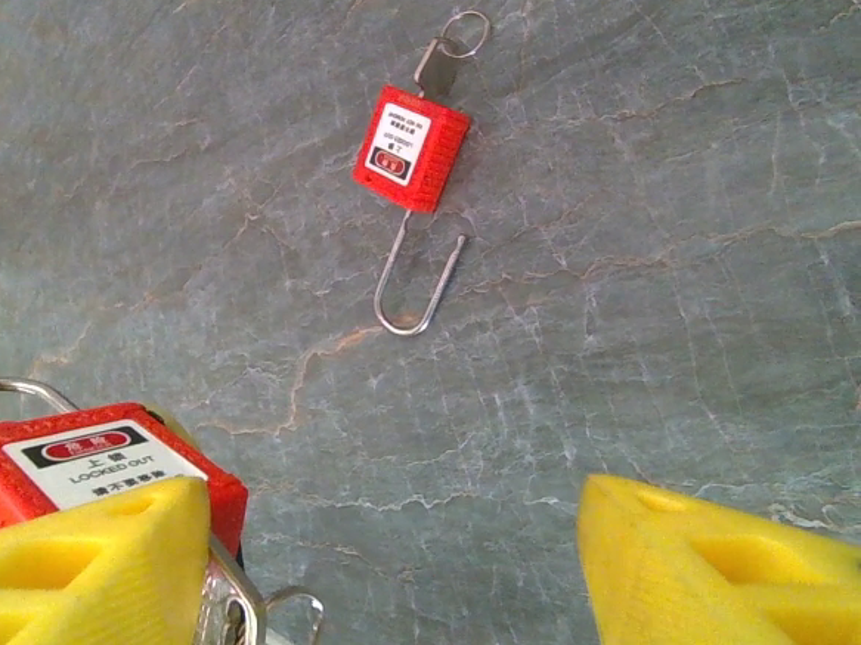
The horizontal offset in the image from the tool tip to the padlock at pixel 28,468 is 6.7 cm left.
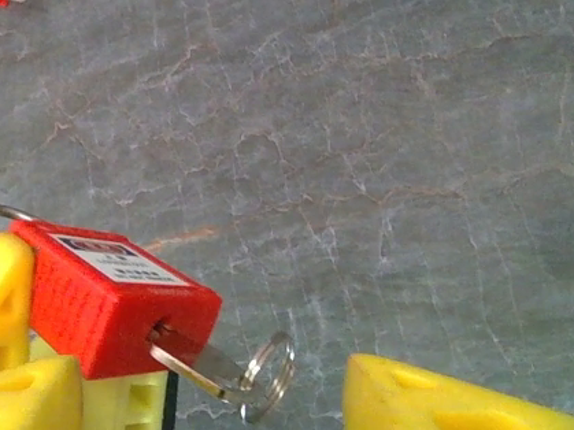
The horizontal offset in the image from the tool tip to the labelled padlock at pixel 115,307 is 2.0 cm left.
